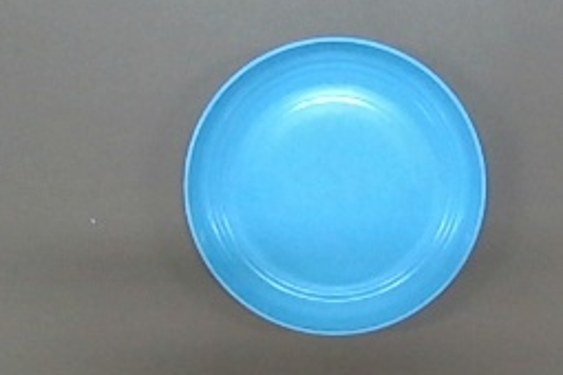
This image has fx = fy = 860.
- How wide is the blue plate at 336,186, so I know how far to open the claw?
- 19.8 centimeters
